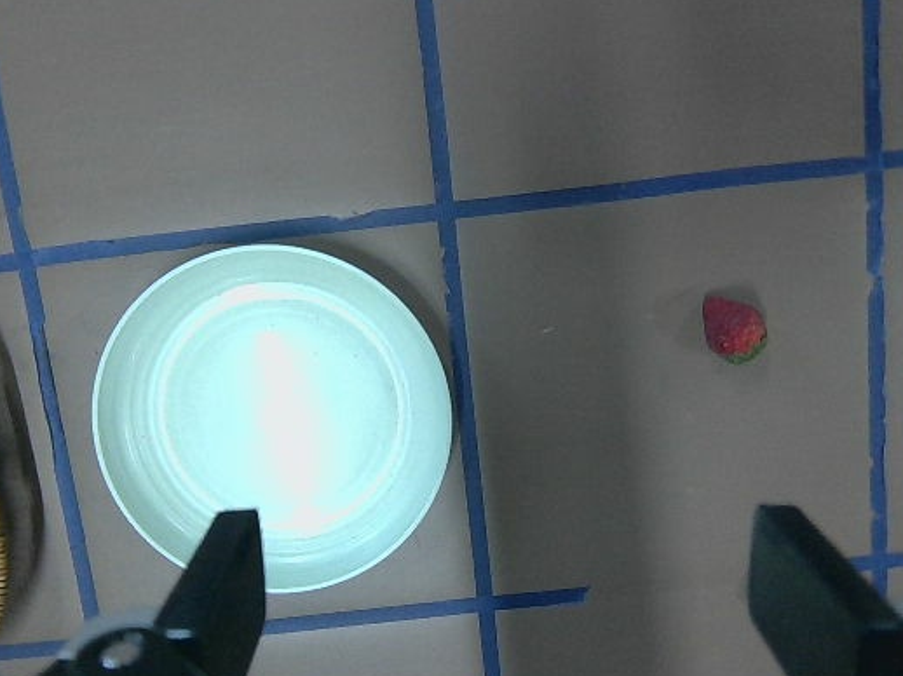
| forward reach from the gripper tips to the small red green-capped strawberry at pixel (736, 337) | 0.282 m |
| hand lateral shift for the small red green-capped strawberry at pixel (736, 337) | right 0.137 m |
